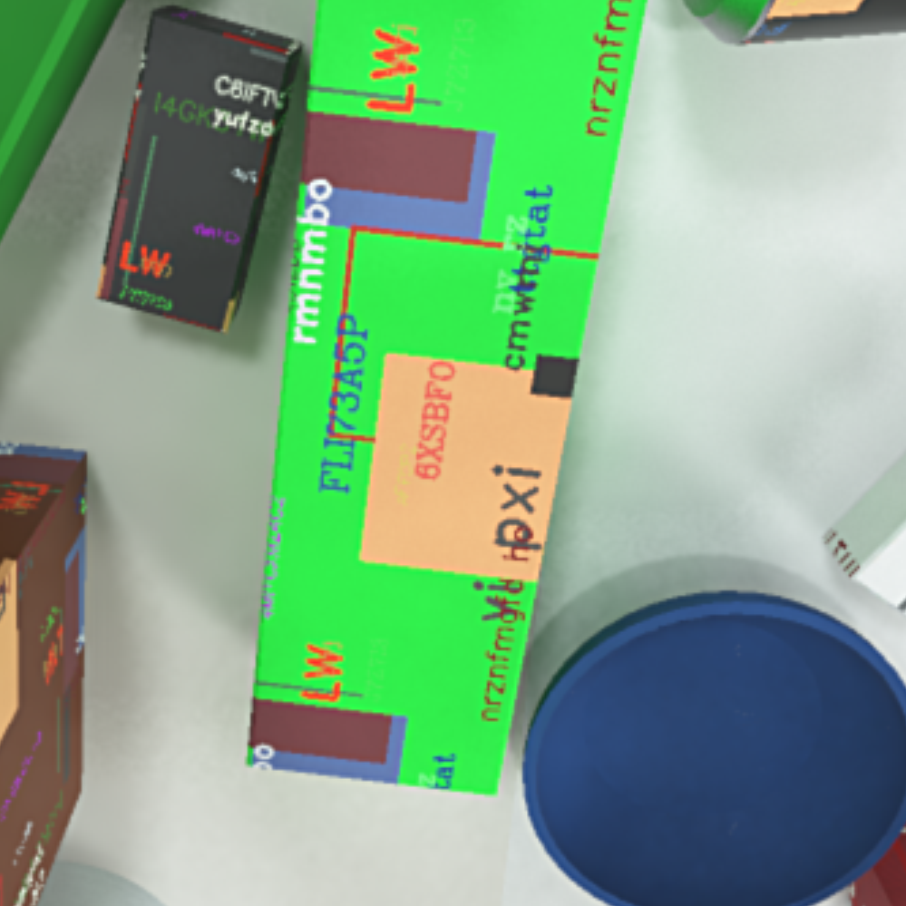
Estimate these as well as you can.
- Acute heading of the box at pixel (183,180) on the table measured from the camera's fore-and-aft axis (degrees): 21
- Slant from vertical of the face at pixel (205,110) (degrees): 90
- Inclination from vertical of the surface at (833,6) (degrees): 29
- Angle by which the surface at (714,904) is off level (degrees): 76
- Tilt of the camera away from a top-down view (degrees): 23
